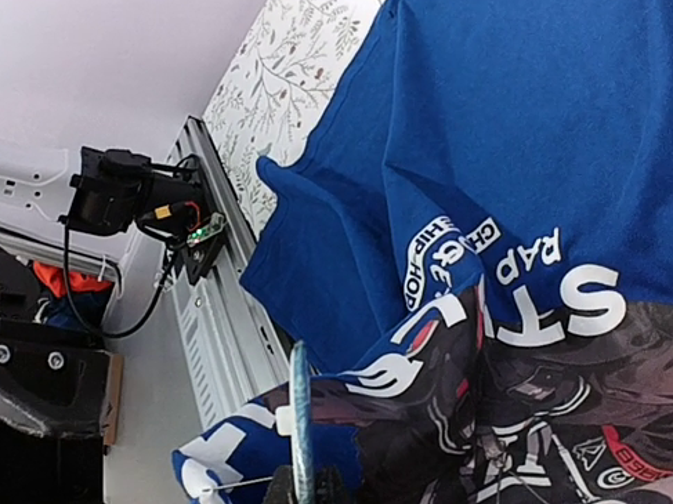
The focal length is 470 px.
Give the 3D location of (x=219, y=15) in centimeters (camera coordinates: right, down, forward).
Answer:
(-16.3, -33.5, 59.6)

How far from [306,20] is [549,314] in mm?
394

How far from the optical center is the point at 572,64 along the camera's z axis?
196 mm

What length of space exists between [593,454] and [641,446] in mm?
18

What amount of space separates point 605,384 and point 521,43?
0.575ft

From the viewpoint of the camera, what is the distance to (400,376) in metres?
0.151

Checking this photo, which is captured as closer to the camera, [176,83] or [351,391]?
[351,391]

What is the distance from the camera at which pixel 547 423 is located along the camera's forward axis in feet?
0.517

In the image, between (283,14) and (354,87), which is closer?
(354,87)

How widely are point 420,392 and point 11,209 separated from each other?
2.372 ft

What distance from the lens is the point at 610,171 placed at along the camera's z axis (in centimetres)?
17.3

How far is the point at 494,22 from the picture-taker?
0.241 metres

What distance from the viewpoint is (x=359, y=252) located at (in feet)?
0.840

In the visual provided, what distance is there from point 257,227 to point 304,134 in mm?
90

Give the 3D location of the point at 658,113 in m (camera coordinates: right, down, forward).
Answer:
(0.132, -0.055, 0.156)

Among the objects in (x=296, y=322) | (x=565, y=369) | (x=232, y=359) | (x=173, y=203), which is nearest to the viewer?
(x=565, y=369)

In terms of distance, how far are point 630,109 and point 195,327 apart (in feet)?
1.333

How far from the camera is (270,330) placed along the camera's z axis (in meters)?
0.345

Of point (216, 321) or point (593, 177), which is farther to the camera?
point (216, 321)

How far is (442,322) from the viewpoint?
0.164m

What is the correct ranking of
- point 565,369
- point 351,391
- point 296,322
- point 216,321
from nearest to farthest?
1. point 351,391
2. point 565,369
3. point 296,322
4. point 216,321

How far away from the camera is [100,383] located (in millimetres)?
138

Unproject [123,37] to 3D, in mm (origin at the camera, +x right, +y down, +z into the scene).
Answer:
(-295, -301, 567)
